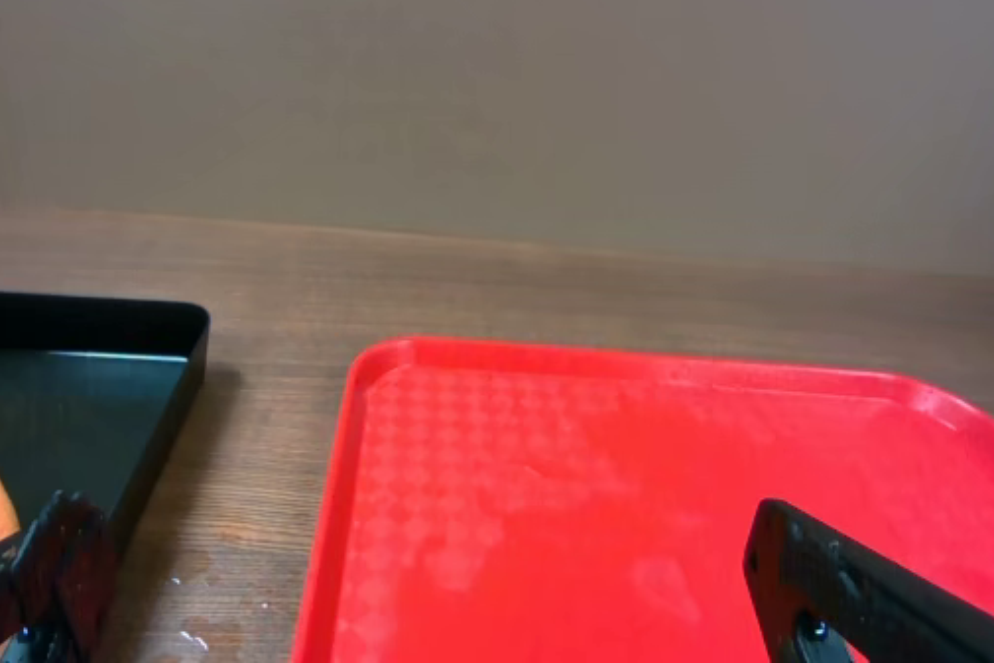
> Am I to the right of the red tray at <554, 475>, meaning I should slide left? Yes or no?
no
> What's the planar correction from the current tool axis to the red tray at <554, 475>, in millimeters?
68 right, 161 down
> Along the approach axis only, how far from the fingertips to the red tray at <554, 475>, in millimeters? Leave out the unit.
202
